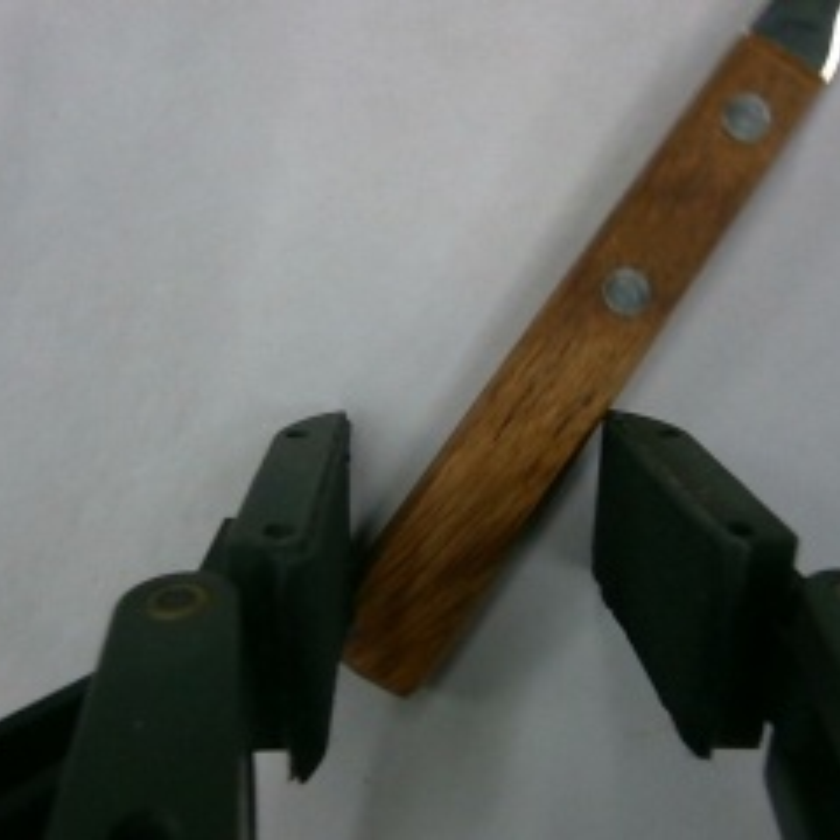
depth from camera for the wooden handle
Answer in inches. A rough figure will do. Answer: I'd say 4 inches.
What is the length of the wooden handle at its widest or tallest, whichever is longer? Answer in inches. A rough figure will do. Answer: close to 4 inches
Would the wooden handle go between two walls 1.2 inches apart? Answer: yes
